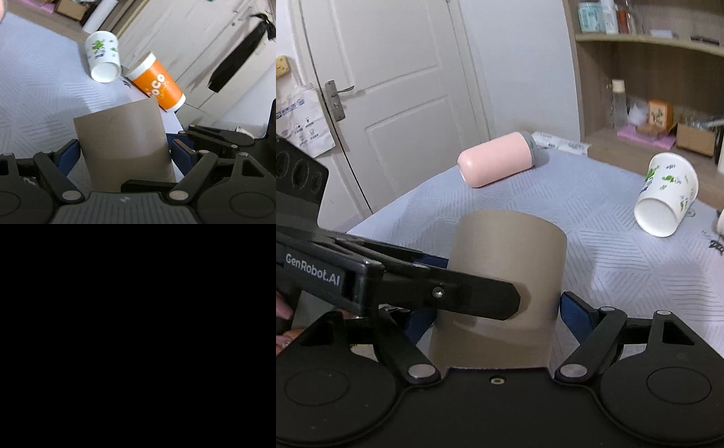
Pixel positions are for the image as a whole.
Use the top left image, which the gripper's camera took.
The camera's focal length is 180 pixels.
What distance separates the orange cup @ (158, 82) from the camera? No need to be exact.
about 38cm

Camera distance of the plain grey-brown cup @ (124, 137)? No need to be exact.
about 12cm

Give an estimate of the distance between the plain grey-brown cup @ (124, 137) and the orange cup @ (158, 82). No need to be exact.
about 28cm

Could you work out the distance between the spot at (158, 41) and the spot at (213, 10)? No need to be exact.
about 28cm

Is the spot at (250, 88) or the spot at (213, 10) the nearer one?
the spot at (213, 10)

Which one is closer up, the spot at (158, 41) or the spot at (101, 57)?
the spot at (101, 57)

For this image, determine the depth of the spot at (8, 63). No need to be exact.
about 19cm

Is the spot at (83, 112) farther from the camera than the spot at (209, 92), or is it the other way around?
the spot at (209, 92)

